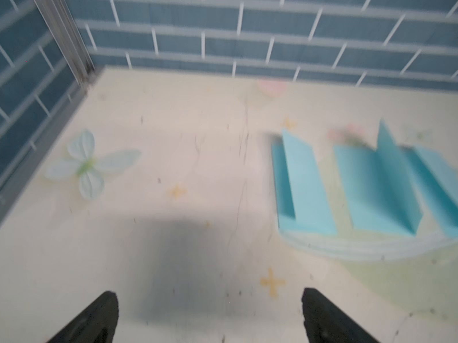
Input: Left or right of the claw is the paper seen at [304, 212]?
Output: right
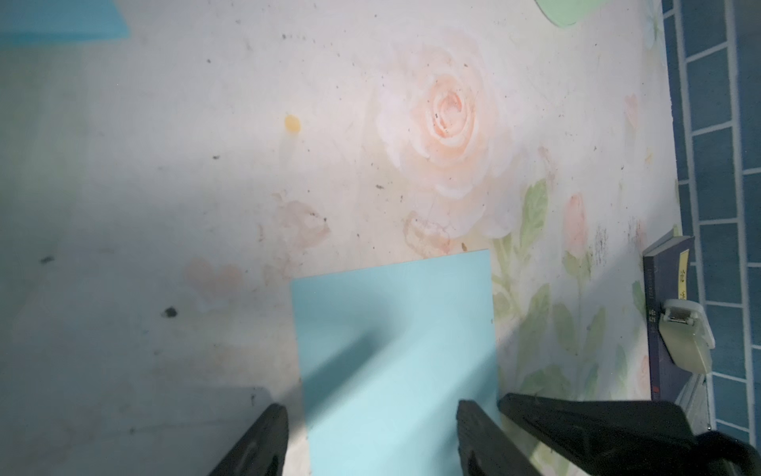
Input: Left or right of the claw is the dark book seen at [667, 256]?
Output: right
